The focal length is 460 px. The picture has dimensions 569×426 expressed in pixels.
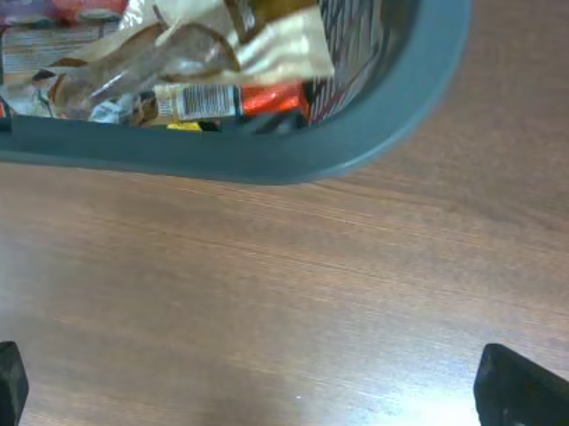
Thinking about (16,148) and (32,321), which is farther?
(32,321)

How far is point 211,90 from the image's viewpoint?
1.111 feet

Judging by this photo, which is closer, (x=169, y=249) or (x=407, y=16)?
(x=407, y=16)

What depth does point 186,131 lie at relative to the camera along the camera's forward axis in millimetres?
153

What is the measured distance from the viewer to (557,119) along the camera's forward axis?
440mm

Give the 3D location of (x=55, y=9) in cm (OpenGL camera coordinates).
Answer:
(-16.8, 14.9, -31.4)

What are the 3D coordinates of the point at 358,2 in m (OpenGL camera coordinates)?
(0.039, 0.111, -0.239)

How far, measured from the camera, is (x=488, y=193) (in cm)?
43.5

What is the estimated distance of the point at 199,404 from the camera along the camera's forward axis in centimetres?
42.2

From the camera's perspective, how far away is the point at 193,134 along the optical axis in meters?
0.153

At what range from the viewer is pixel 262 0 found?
281 millimetres

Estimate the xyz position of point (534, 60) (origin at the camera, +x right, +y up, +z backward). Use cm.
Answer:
(23.7, 14.5, -44.3)

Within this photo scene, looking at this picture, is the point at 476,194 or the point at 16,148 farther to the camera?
the point at 476,194

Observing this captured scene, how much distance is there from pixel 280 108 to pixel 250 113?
23 millimetres

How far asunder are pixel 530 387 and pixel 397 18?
13.2cm

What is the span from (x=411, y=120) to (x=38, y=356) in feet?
1.381

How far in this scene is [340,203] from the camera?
1.419ft

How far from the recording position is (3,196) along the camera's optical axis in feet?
1.405

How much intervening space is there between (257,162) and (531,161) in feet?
1.221

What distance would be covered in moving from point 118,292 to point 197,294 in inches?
3.03
